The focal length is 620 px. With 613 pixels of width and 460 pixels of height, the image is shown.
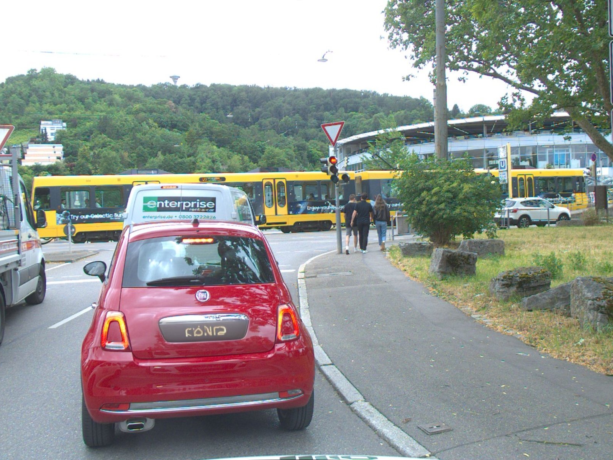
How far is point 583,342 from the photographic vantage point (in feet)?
21.2

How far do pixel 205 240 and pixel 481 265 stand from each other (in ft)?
32.2

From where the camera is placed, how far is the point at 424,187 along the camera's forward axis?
18.4 meters

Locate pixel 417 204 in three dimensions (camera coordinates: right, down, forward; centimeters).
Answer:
(327, -71, 1839)

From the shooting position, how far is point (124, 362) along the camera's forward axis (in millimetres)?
3834

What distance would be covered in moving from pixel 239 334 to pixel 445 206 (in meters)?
14.4

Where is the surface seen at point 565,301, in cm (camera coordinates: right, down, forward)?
(332, 87, 799)

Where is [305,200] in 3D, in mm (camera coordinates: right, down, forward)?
(-72, -1632, 36303)

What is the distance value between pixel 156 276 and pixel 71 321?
5509 mm

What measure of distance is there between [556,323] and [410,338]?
5.99ft

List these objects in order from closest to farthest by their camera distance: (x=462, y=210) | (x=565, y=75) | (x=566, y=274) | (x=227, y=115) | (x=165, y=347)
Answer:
1. (x=165, y=347)
2. (x=565, y=75)
3. (x=566, y=274)
4. (x=462, y=210)
5. (x=227, y=115)

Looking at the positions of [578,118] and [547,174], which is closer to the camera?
[578,118]

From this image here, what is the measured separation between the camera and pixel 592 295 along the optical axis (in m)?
6.84

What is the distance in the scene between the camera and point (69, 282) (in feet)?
46.5

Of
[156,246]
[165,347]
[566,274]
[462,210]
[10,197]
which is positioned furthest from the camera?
[462,210]

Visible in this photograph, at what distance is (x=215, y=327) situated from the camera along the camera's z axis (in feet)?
13.2

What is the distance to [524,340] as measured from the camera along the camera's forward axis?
6965 millimetres

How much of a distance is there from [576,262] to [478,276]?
2.66 m

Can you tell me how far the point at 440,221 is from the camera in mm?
17947

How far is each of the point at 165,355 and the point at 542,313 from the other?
5.59 meters

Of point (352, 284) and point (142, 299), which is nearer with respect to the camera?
point (142, 299)

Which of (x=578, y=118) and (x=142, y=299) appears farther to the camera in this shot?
(x=578, y=118)

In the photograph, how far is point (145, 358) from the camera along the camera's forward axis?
153 inches
